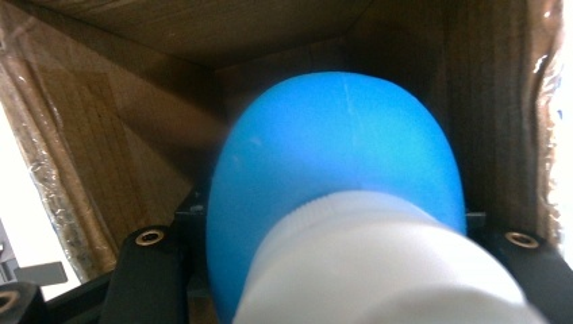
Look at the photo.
1. Please determine how far apart pixel <492, 91> and pixel <188, 115> are. In cm, please. Digits only.
11.8
2. What's the spatial distance between pixel <106, 231> and pixel <118, 197> in cm? Digits only.
1.0
3. Estimate the camera's range to pixel <188, 115>. In cm, please. Digits only.
13.8
4. Q: distance between pixel <56, 288> and pixel <161, 16> in cm? Digits only.
31.6
5. Which of pixel <56, 288> and pixel <161, 16> is at the front, depth-wise?
pixel <161, 16>
6. please estimate depth for pixel <106, 231>
In cm, please. Digits only.
6.9
7. How far away does pixel <118, 197> sit from the point where this was shot in cm? Digits only.
7.6
8. Compute the depth of pixel <492, 91> in camera coordinates. In cm, please. Digits only.
6.8
